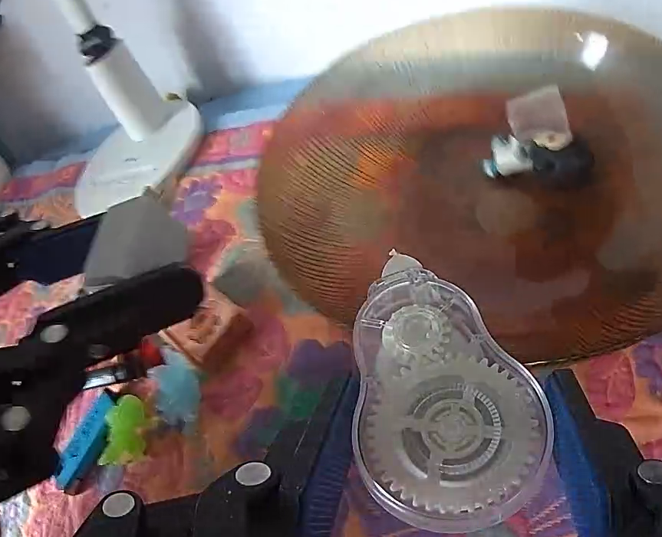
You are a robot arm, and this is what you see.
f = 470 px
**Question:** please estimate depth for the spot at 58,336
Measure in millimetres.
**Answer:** Maybe 107 millimetres.

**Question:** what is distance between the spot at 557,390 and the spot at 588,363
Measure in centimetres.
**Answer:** They're about 13.7 centimetres apart.

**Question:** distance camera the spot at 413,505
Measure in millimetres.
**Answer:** It's roughly 93 millimetres from the lens.

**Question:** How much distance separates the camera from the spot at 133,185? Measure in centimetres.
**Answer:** Depth: 40.9 centimetres.

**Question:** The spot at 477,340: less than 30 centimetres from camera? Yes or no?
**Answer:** yes

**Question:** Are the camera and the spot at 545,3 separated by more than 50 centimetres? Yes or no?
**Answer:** no

